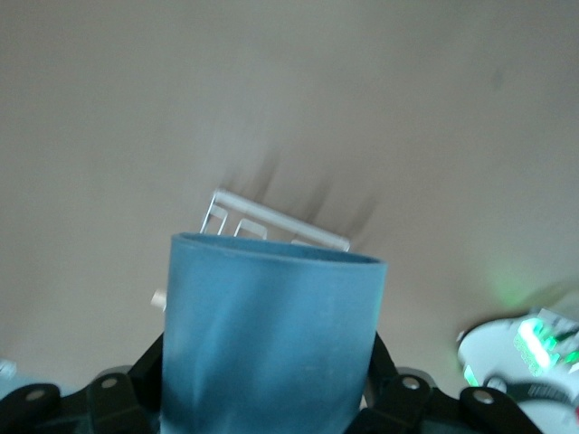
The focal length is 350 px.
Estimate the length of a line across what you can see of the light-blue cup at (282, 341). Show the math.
Actual size ~ 7.0 cm
Endpoints: (165, 332), (371, 349)
Size in pixels = sqrt((371 - 165)**2 + (349 - 332)**2) = 207 px
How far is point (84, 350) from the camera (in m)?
0.81
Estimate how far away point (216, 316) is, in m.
0.10
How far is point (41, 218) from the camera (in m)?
0.60
